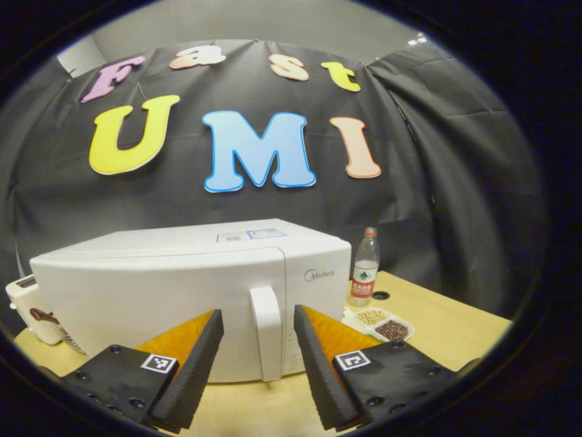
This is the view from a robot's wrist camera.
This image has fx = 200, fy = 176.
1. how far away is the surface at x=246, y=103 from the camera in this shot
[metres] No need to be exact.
Approximately 0.56 meters.
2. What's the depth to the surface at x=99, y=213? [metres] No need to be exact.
Approximately 0.37 meters.
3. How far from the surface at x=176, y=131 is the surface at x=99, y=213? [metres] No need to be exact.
Approximately 0.39 meters.
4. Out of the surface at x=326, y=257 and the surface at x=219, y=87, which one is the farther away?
The surface at x=219, y=87.
